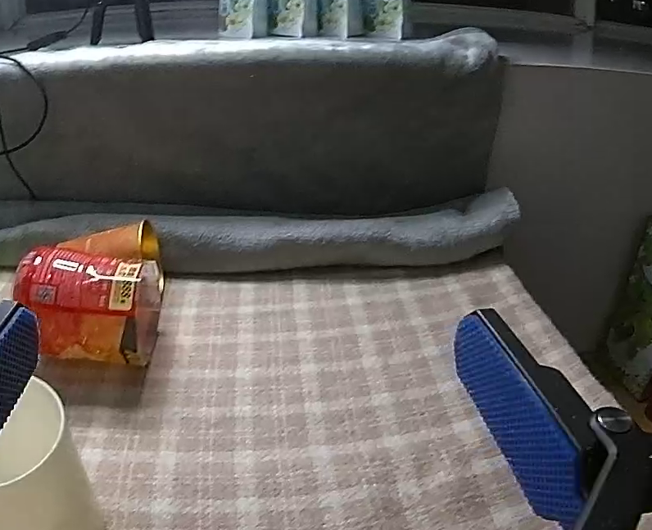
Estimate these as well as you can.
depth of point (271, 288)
roughly 17.7 inches
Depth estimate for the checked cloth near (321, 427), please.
roughly 12.6 inches
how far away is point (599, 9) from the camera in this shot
roughly 47.2 inches
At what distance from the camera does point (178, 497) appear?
roughly 10.3 inches
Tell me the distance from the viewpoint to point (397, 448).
roughly 12.0 inches
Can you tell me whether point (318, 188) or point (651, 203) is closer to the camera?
point (318, 188)
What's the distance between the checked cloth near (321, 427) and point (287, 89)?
roughly 11.6 inches
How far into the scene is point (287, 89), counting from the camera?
roughly 17.4 inches
